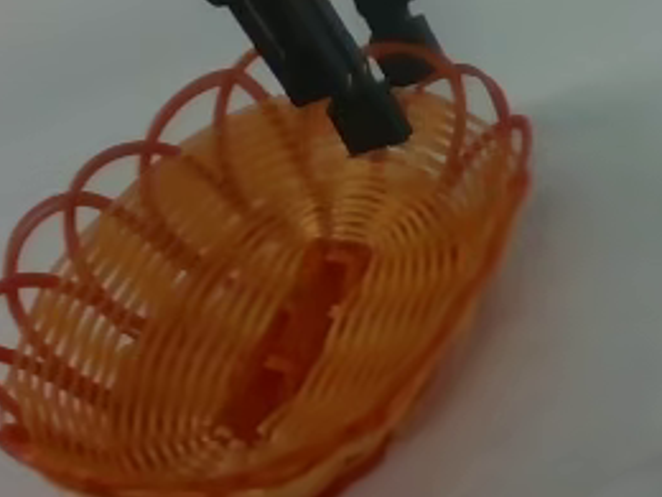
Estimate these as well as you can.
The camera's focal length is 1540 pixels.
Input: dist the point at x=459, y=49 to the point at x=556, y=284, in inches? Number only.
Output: 5.1
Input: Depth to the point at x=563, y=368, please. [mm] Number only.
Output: 392
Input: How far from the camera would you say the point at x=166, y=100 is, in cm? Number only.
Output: 53.2
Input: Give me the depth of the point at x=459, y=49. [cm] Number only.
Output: 52.2
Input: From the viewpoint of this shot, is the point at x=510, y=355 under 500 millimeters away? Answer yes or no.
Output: yes
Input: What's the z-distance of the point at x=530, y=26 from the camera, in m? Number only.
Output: 0.522
